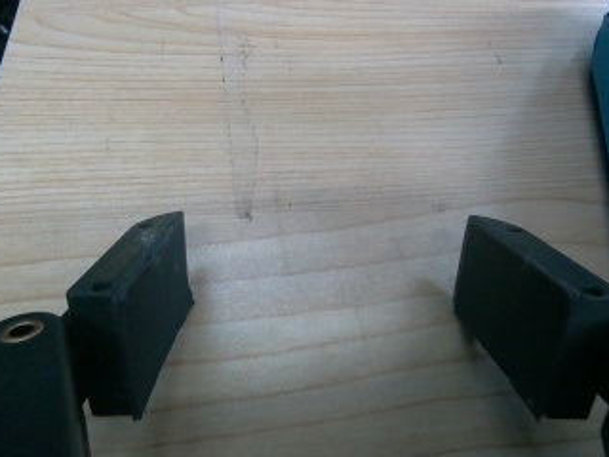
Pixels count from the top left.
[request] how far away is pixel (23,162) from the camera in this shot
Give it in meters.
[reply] ~0.120 m
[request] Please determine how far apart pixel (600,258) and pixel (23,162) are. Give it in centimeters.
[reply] ~16.7 cm
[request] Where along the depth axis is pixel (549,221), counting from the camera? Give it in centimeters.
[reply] ~11.9 cm
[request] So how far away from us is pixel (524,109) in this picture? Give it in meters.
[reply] ~0.140 m
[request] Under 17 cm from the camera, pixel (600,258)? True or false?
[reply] True
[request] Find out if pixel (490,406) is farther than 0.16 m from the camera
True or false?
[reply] False
